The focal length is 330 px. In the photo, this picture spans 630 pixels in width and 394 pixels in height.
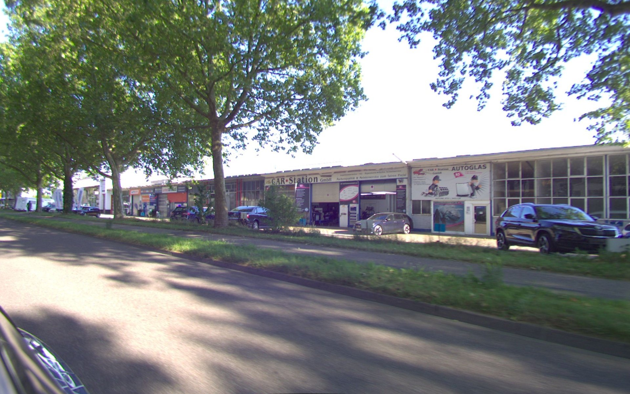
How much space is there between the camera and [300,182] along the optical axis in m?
32.2

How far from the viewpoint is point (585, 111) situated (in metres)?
12.5

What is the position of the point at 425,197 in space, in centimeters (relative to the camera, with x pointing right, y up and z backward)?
(986, -15, -2789)

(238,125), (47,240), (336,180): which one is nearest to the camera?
(47,240)

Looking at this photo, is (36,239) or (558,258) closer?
(558,258)

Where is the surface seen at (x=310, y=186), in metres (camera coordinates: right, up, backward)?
(0.03, 0.96, -32.23)

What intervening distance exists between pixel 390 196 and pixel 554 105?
72.5 ft

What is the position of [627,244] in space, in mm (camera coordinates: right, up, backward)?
(6986, -1036, -7200)

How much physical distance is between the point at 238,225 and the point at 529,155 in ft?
59.4

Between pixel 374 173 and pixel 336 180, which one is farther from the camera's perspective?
pixel 336 180

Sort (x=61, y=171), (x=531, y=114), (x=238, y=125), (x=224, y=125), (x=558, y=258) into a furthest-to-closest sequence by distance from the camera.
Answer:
(x=61, y=171), (x=238, y=125), (x=224, y=125), (x=531, y=114), (x=558, y=258)

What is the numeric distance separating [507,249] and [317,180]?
78.5 ft

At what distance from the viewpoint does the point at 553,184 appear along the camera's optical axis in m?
26.2

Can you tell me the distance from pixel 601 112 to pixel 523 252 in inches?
367

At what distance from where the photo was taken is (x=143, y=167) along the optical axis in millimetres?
34781

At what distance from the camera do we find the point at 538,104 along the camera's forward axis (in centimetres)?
1329

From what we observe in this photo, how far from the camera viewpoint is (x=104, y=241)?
11450 mm

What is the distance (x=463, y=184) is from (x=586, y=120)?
1025cm

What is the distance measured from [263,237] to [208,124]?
933 cm

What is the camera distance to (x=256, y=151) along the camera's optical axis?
2055 centimetres

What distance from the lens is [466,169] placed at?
2266 cm

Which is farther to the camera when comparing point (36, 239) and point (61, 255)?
point (36, 239)

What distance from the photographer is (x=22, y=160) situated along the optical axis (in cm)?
4356
